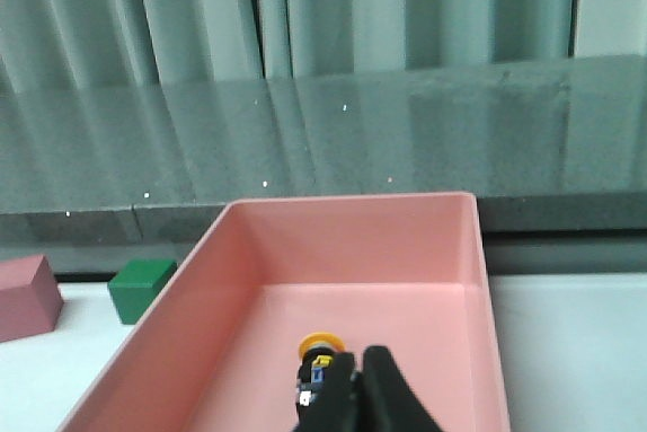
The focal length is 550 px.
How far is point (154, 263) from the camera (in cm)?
56.9
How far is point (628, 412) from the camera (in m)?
0.407
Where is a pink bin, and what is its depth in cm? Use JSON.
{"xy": [186, 413], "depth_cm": 42.5}
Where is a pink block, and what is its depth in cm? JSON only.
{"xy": [30, 300], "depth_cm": 54.4}
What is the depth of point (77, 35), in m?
1.173
